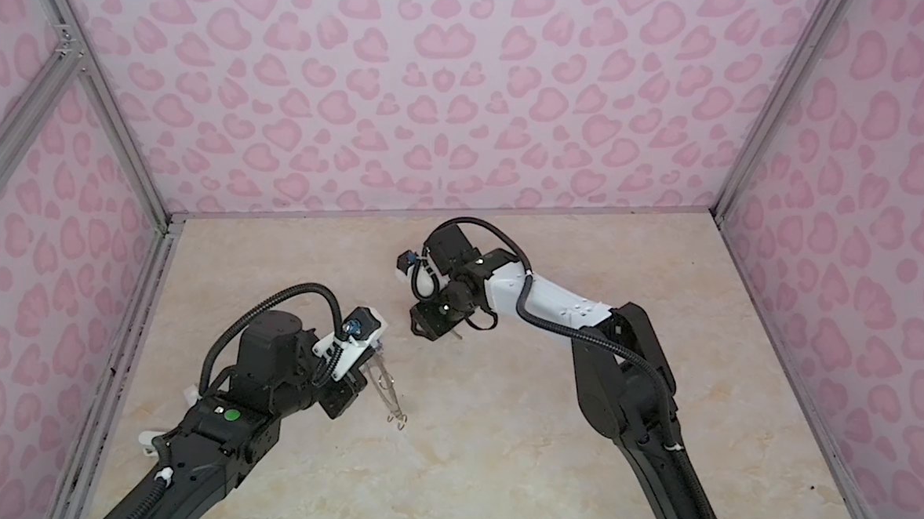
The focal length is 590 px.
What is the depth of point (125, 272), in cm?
115.4
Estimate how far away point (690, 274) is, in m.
1.138
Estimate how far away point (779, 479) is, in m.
0.881
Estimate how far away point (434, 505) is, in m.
0.859
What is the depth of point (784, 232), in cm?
108.7
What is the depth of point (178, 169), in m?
1.184
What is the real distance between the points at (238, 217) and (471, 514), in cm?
76.1
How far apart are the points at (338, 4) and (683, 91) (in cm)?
62.7
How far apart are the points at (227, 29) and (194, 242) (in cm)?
43.9
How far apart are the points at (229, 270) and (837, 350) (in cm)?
108.0
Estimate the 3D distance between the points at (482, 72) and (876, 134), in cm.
60.6
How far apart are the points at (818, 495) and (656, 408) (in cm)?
45.8
